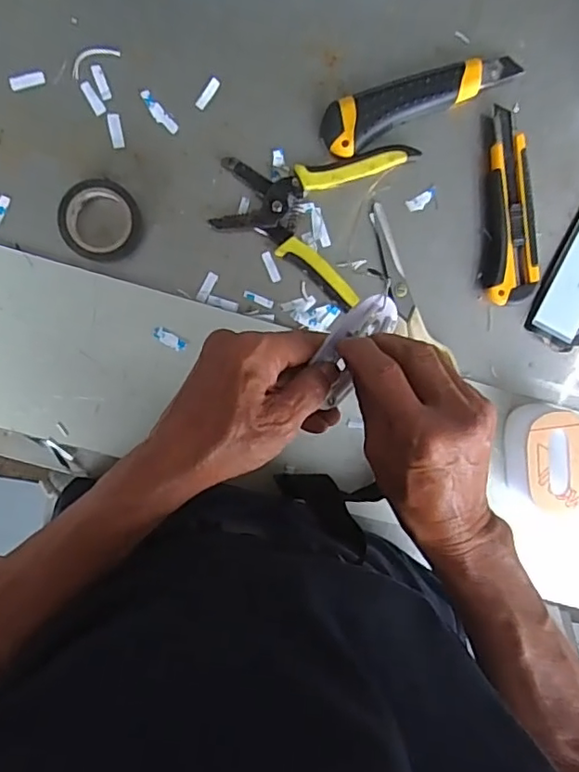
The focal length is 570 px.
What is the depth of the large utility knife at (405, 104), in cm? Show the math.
Opposite edges: (325, 147), (509, 56)
Physical size parallel to the image plane ≈ 16.4 cm
Size in the image = √((509 − 325)² + (147 − 56)²) = 205 px
Distance from the camera = focal length × physical size ÷ size in the image = 570 × 16.4 ÷ 205 = 45.6 cm
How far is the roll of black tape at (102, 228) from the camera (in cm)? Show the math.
Opposite edges: (57, 221), (142, 221)
Physical size parallel to the image plane ≈ 6.5 cm
Size in the image = 142 − 57 = 85 px
Distance from the camera = focal length × physical size ÷ size in the image = 570 × 6.5 ÷ 85 = 43.6 cm
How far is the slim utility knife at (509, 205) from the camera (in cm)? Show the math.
Opposite edges: (507, 109), (506, 305)
Physical size parallel to the image plane ≈ 16.3 cm
Size in the image = √((507 − 506)² + (305 − 109)²) = 196 px
Distance from the camera = focal length × physical size ÷ size in the image = 570 × 16.3 ÷ 196 = 47.4 cm
